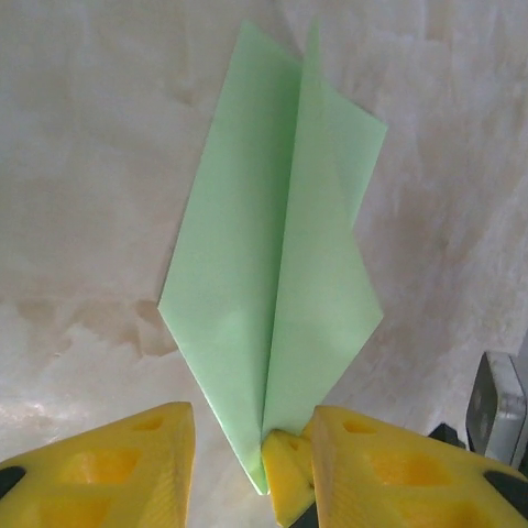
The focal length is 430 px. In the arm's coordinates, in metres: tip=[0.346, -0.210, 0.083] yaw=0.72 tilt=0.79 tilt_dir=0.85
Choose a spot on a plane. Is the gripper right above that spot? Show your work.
Plane: pixel (268, 253)
Going straight down, the gripper lands at: (108, 323)
Offset right in the picture ≈ 0.072 m
Offset up in the picture ≈ 0.006 m
Picture right, in the arm's axes = (cos(yaw), sin(yaw)) = (cos(0.72), sin(0.72)) = (0.752, 0.659)
Picture up, in the arm's axes = (-sin(yaw), cos(yaw)) = (-0.659, 0.752)
Move = offset right × picture right + offset up × picture up = 0.072 × (0.752, 0.659) + 0.006 × (-0.659, 0.752) = (0.050, 0.052) m
New position = tip + move = (0.346, -0.210) + (0.050, 0.052) = (0.396, -0.158) m
Distance to move = √(0.050² + 0.052²) = 0.072 m
Lined up (within 0.02 m)? 0.072 ≥ 0.02, so no
